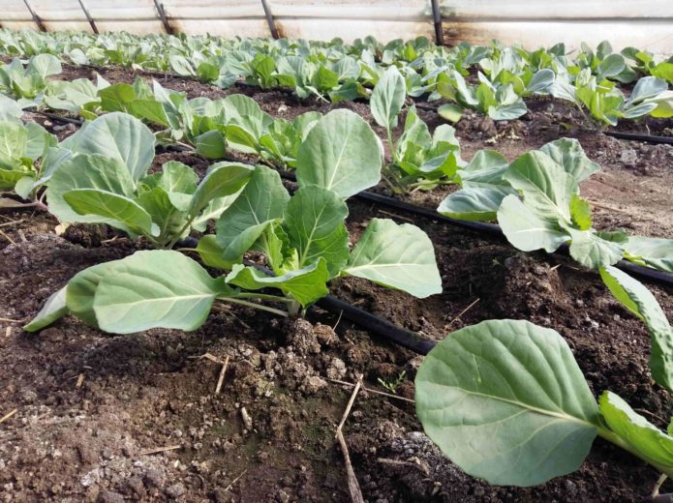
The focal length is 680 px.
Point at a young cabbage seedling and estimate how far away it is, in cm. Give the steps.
Pixel: (269, 232)
Edges: (28, 328), (414, 226)
Span in pixels = sqrt((414 - 28)**2 + (328 - 226)**2) = 399 px
Real span ~ 36.3 cm
Depth = focal length * real span / span in pixels = 680 * 36.3 / 399 = 61.9 cm
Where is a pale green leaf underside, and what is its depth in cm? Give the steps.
Pixel: (154, 293)
Edges: (93, 302), (221, 284)
Span in pixels = sqrt((221 - 93)**2 + (302 - 284)**2) = 129 px
Real span ~ 10.6 cm
Depth = focal length * real span / span in pixels = 680 * 10.6 / 129 = 55.9 cm
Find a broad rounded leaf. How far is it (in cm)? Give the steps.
Pixel: (506, 403)
Edges: (425, 359), (590, 446)
Span in pixels = sqrt((590 - 425)**2 + (446 - 359)**2) = 187 px
Real span ~ 13.2 cm
Depth = focal length * real span / span in pixels = 680 * 13.2 / 187 = 48.0 cm
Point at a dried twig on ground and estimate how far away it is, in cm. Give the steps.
Pixel: (373, 391)
Edges: (327, 379), (414, 401)
Span in pixels = sqrt((414 - 327)**2 + (401 - 379)**2) = 90 px
Real span ~ 7.9 cm
Depth = focal length * real span / span in pixels = 680 * 7.9 / 90 = 59.7 cm
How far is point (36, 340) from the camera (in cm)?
63.9
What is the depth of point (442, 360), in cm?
48.2
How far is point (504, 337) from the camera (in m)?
0.490
